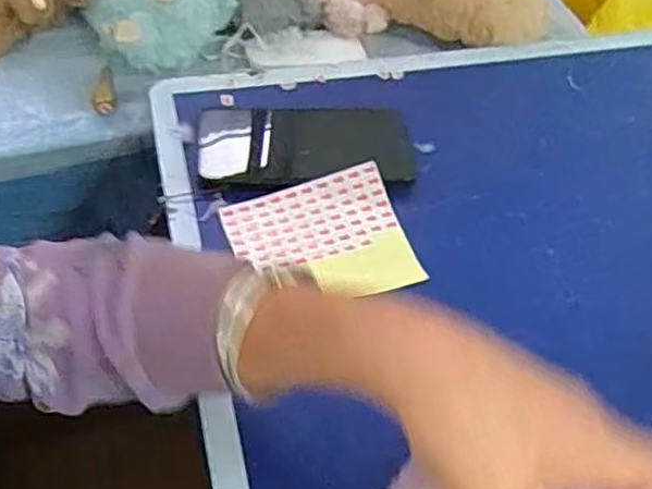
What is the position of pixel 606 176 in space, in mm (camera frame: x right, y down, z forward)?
(220, -53, 560)

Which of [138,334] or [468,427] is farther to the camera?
[138,334]

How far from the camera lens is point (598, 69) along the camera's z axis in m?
0.643

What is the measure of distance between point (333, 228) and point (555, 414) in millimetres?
246

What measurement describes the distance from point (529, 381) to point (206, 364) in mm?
148

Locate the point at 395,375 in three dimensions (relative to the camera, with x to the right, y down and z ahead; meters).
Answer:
(0.028, 0.053, 0.280)

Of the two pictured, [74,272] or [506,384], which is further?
[74,272]

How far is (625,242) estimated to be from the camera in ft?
1.709

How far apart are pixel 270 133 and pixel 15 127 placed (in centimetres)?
21.0

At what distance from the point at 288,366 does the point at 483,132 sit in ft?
1.105

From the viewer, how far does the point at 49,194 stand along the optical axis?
1.862ft

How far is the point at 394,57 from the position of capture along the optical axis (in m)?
0.632

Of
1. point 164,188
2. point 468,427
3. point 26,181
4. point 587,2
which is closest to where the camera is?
point 468,427

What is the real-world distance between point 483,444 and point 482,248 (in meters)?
0.248

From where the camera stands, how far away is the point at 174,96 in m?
0.548

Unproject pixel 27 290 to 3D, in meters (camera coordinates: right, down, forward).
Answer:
(-0.143, 0.022, 0.321)

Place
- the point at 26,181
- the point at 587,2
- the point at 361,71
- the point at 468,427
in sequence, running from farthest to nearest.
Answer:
the point at 587,2
the point at 361,71
the point at 26,181
the point at 468,427

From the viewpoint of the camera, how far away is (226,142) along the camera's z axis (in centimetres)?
52.6

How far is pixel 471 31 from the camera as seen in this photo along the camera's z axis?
0.651m

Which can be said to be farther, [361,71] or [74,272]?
[361,71]

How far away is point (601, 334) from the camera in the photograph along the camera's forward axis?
0.477 metres

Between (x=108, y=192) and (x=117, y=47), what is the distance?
0.128m

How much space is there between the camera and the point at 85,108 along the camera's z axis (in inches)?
22.24
